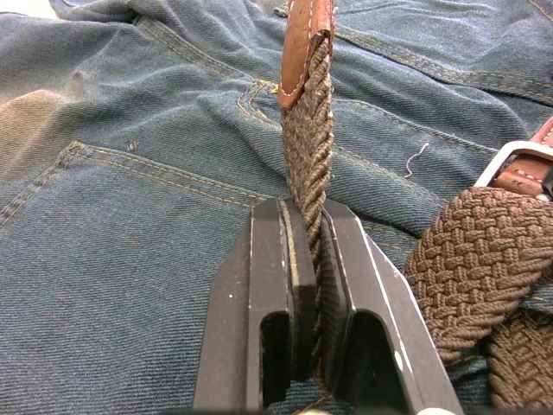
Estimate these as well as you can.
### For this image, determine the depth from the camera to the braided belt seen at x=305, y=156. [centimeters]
7.6

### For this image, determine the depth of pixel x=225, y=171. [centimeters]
15.7

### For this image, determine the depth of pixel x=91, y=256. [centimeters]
13.5

